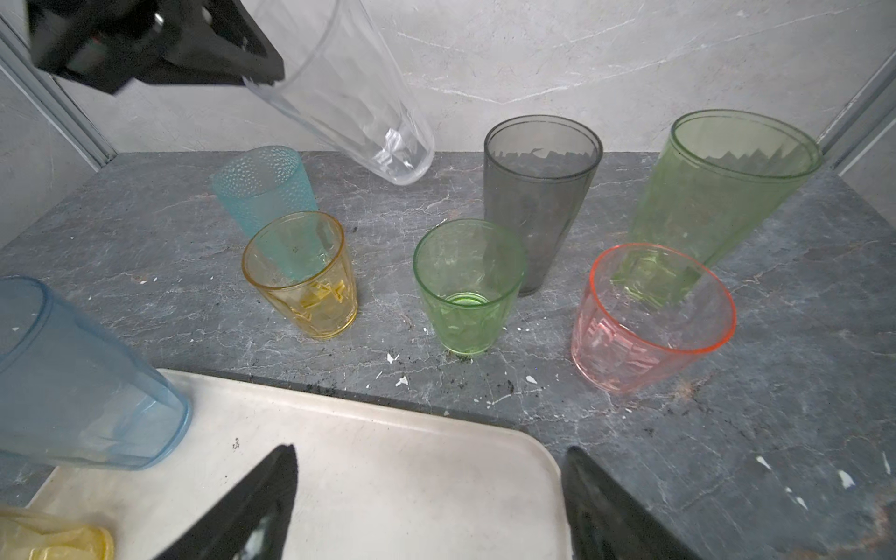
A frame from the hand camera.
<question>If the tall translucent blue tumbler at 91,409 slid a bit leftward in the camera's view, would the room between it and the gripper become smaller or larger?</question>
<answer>larger</answer>
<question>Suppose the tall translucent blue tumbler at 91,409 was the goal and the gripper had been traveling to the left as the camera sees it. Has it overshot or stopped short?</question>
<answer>stopped short</answer>
